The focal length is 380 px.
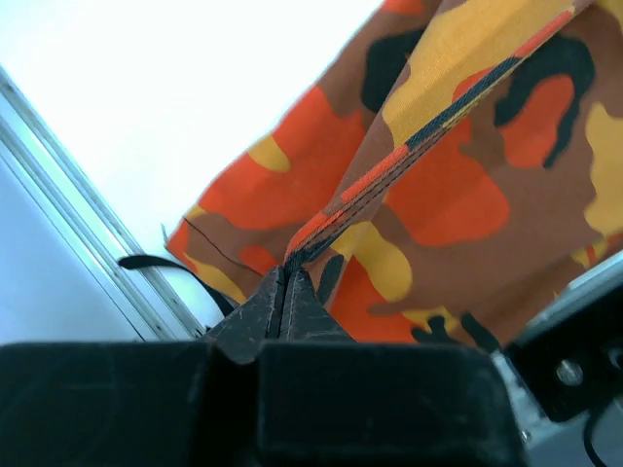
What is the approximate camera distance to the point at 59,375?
0.033 m

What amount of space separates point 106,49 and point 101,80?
1.8cm

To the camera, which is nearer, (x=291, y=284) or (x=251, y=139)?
(x=291, y=284)

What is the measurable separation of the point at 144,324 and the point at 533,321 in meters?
0.265

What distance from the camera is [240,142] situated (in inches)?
9.27

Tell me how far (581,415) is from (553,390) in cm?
2.8

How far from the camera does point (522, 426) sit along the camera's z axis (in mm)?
269

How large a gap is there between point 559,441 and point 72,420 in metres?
0.338

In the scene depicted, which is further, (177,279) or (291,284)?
(177,279)

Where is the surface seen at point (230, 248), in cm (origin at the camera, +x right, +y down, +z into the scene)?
(-4.7, 0.7, 24.5)

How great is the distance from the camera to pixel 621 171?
227mm

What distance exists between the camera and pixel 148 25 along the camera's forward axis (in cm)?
22.5

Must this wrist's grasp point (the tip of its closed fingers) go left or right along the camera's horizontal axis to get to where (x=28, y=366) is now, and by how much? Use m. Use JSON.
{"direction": "left", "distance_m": 0.019}

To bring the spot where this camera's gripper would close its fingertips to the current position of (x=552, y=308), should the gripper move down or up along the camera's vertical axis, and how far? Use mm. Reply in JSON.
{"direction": "down", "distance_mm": 31}

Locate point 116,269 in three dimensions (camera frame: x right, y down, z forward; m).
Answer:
(-0.127, 0.022, 0.257)

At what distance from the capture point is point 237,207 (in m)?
0.241

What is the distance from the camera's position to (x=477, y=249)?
24.2cm

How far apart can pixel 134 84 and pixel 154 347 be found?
239 millimetres

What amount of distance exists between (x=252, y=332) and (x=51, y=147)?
0.759 feet

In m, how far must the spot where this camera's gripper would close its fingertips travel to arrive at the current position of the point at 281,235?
0.096

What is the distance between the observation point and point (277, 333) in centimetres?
8.7

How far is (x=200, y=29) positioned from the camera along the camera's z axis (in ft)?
0.737

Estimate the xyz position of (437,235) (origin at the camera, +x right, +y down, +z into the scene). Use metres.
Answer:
(0.085, -0.001, 0.244)

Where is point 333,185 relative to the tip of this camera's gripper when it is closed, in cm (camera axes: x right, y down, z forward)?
(2.4, -4.9, 8.9)
